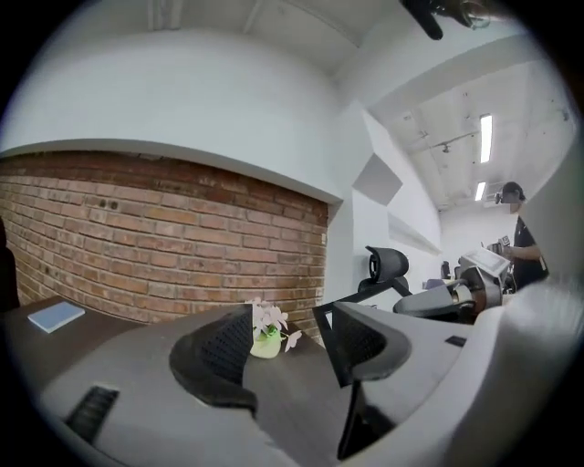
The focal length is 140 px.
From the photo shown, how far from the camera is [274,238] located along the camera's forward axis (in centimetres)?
65.3

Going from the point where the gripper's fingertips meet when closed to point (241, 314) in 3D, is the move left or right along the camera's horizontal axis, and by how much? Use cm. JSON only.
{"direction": "left", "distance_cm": 3.9}

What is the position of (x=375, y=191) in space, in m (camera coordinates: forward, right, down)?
(0.762, 0.517, -0.264)

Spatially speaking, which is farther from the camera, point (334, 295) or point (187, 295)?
point (334, 295)

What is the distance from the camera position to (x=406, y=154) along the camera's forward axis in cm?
185.1

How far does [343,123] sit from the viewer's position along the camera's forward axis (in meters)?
0.77

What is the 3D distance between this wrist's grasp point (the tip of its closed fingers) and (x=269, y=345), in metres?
0.40

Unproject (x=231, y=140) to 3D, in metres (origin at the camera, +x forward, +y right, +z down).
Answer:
(0.454, -0.241, -0.372)

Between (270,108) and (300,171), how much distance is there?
38.7 centimetres

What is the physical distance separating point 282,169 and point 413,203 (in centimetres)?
193.7

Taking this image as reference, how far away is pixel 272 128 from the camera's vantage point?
21.77 inches

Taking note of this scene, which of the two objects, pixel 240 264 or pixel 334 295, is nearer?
pixel 240 264

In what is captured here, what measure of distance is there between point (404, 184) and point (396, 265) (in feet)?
4.75

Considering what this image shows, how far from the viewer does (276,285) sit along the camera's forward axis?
2.056ft

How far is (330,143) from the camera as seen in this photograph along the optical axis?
29.72 inches

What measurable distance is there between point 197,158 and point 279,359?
77.7cm

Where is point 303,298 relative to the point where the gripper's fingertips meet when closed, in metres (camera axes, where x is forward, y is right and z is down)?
(0.579, 0.050, 0.291)

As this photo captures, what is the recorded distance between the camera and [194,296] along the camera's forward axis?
17.61 inches

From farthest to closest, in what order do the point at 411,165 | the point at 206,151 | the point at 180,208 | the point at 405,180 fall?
the point at 411,165 → the point at 405,180 → the point at 180,208 → the point at 206,151

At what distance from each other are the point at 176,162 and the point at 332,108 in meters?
1.15

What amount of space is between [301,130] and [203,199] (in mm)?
609

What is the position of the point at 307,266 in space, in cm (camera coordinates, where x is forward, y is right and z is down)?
(72.6, 7.8, 17.7)

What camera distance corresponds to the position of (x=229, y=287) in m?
0.52

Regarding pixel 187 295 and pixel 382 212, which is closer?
pixel 187 295

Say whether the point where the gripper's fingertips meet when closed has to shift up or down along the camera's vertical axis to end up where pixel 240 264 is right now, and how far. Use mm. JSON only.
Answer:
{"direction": "down", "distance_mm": 79}

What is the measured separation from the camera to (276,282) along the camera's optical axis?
0.63m

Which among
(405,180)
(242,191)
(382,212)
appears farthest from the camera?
(405,180)
